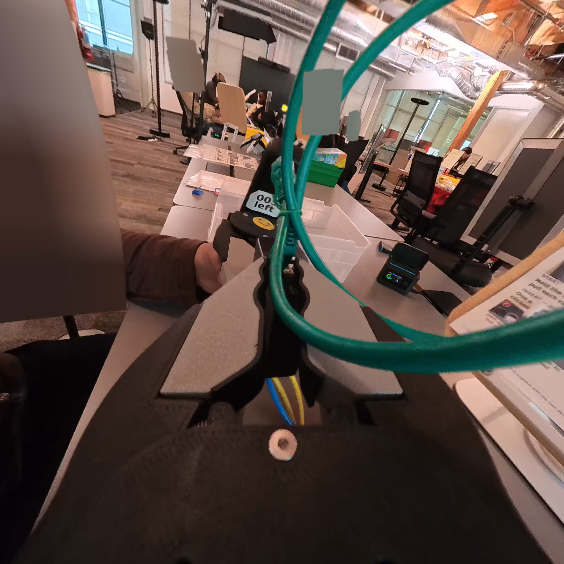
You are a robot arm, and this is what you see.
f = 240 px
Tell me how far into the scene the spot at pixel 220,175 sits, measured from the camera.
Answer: Roughly 0.890 m.
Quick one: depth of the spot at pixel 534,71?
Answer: 4.369 m or so.
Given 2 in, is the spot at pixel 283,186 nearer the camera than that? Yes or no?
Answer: No
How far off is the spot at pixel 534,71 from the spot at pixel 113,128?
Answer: 7.723 m
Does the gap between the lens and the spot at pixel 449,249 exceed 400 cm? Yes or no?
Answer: No
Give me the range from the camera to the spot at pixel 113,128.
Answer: Estimated at 4.161 m.
